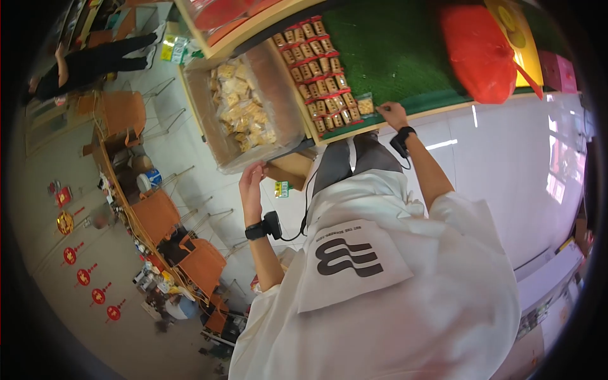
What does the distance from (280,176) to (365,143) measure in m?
0.871

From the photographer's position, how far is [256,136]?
75.2 centimetres

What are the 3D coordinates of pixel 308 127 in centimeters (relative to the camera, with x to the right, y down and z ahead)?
(1.8, -21.8, 69.4)

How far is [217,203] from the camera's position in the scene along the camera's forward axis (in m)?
2.109

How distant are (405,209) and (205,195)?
7.235 ft

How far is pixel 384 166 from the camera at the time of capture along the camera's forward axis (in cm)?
51.4

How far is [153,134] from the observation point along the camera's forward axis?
1.861m

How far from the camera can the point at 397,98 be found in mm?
585

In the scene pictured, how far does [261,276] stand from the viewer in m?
0.434

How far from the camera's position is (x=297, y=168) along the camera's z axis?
1519mm

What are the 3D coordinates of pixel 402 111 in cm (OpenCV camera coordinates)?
(30.0, -22.8, 50.3)

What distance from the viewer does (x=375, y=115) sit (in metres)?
0.626

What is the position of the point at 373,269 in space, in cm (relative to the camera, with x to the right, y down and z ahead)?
(9.5, 11.1, 23.1)

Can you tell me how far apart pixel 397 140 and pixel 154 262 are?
2.732 m

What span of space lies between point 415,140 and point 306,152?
1056 mm

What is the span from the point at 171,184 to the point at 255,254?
2274 mm

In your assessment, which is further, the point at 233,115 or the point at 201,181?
the point at 201,181

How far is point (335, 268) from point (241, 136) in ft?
2.248

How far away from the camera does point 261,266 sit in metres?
0.436

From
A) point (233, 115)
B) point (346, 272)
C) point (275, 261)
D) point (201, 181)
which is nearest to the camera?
point (346, 272)

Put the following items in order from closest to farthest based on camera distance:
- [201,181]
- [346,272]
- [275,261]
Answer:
[346,272], [275,261], [201,181]

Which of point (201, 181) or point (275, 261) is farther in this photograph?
point (201, 181)

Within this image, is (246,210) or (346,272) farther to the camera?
(246,210)
